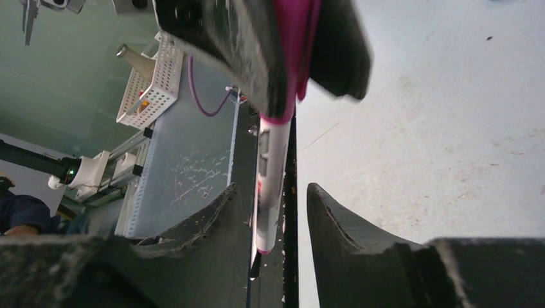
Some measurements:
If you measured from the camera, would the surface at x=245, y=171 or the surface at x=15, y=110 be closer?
surface at x=245, y=171
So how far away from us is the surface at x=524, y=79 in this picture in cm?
25.5
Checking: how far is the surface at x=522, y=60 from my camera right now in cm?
26.2
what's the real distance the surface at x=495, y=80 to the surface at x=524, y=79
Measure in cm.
2.1
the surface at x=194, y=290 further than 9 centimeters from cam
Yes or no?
No.
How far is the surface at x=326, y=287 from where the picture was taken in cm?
9.3
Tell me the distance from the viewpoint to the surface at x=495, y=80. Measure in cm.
27.0
